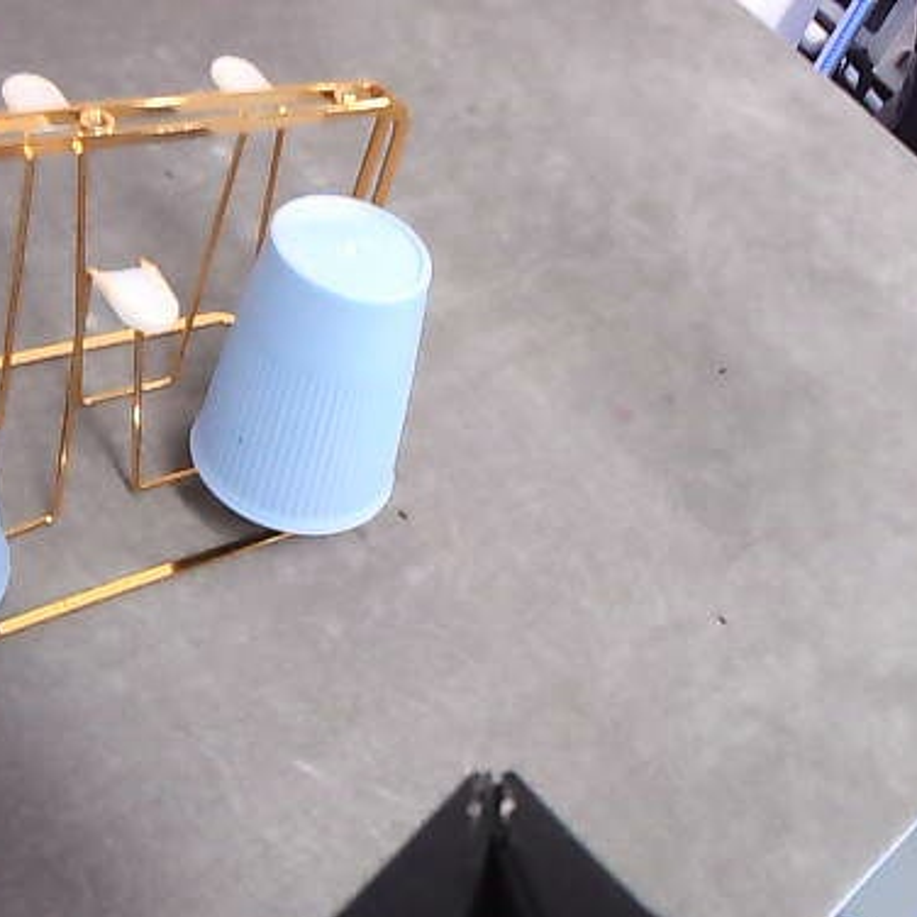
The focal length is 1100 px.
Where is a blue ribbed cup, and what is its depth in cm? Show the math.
Position in the image: (296, 432)
Opposite edges: (275, 528), (356, 202)
Size in pixels = √((356 - 275)² + (528 - 202)²) = 336 px
Physical size ≈ 13.0 cm
Distance from the camera = focal length × physical size / size in pixels = 1100 × 13.0 / 336 = 42.6 cm
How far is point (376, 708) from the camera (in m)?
0.45
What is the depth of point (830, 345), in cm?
71.1
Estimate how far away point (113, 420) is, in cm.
49.4
